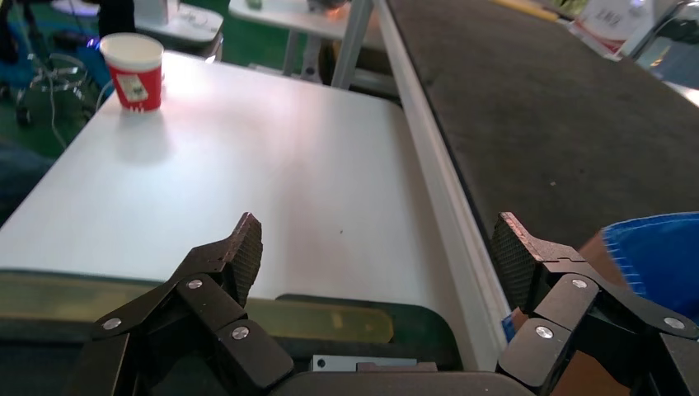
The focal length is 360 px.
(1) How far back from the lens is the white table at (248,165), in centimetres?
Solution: I'd estimate 58.5 centimetres.
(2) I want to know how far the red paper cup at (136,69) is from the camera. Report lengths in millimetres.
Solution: About 546 millimetres.
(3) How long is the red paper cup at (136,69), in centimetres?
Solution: 12.3 centimetres or so.
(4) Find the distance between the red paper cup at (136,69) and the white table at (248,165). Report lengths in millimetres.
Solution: It's about 219 millimetres.
